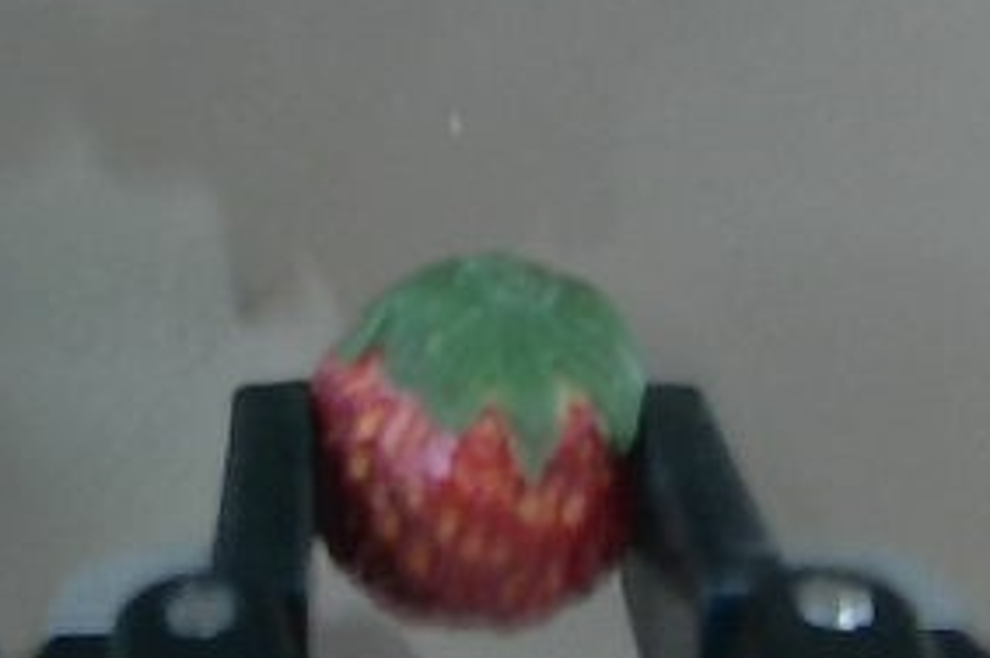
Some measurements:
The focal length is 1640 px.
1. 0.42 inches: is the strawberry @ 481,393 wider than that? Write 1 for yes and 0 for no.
1
